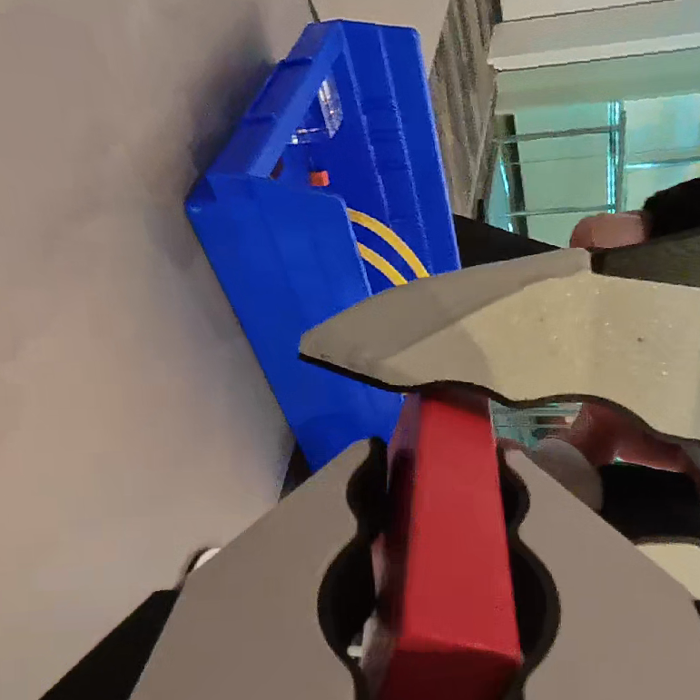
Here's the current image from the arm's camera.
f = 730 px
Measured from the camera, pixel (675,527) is 13.7 centimeters away.
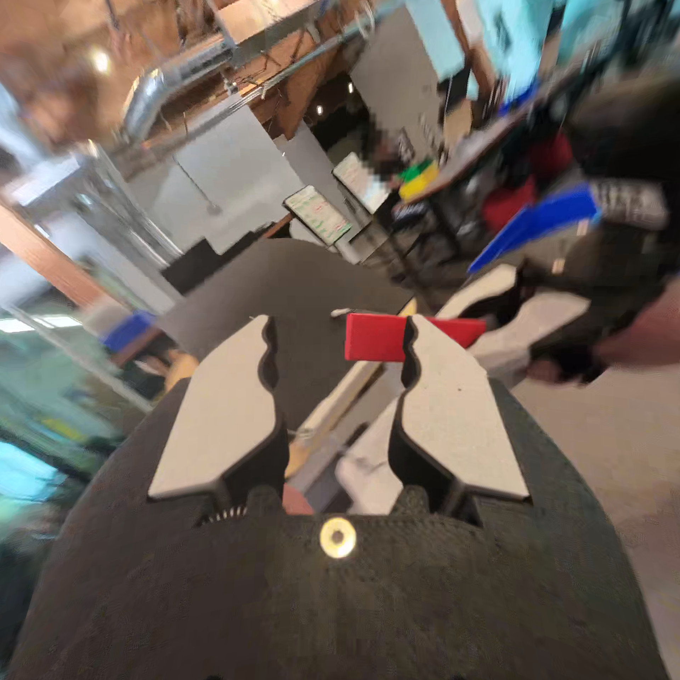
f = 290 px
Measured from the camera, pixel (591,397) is 33.4 centimeters away.
